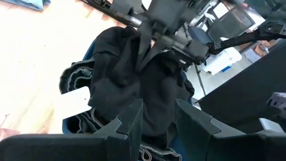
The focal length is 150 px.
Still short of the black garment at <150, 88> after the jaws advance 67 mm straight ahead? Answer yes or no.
yes
